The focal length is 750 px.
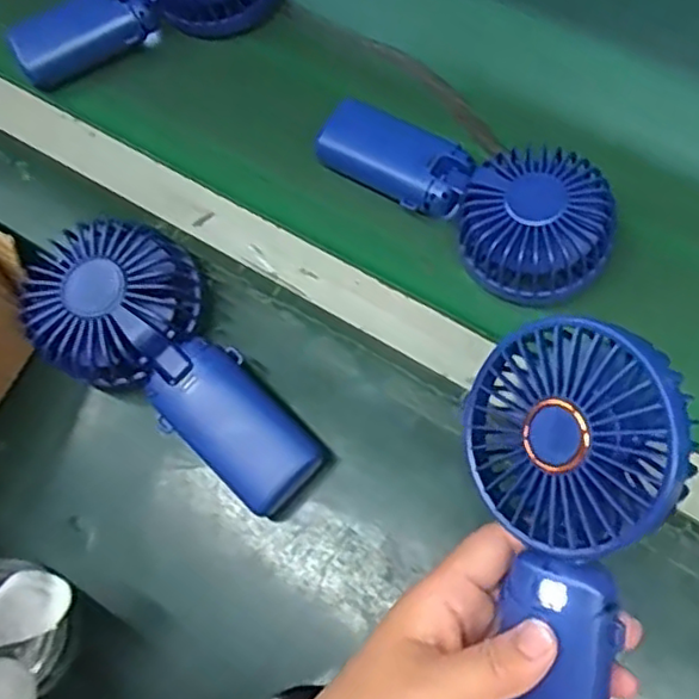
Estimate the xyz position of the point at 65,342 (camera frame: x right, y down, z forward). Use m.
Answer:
(-0.142, -0.004, 0.399)

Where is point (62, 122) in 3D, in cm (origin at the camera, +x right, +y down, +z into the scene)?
(-17.9, -14.4, 48.8)

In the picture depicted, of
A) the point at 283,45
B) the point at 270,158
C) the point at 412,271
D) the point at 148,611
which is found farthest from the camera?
the point at 412,271

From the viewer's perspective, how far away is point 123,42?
50.7 centimetres

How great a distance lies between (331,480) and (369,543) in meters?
0.038

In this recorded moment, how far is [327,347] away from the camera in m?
0.414

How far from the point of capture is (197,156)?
0.627 meters

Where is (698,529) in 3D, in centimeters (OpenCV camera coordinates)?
(17.0, 8.8, 35.5)

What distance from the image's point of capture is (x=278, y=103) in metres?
0.603

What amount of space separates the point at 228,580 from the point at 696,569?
227 millimetres

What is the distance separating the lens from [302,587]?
1.241 ft

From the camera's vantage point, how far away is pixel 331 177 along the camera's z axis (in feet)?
2.199

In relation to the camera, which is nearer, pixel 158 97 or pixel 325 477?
pixel 325 477

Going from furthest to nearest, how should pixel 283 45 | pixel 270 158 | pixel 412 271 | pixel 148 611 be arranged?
pixel 412 271 > pixel 270 158 > pixel 283 45 > pixel 148 611

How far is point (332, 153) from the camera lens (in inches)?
17.57

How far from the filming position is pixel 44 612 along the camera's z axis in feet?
1.056

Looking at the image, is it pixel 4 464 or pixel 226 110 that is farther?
pixel 226 110

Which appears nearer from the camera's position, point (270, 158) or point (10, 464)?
point (10, 464)

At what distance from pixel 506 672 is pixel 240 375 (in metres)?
0.195

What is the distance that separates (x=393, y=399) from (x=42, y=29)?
0.330m

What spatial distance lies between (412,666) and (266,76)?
17.60 inches

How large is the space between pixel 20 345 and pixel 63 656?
159 millimetres

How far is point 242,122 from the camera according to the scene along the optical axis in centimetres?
60.9
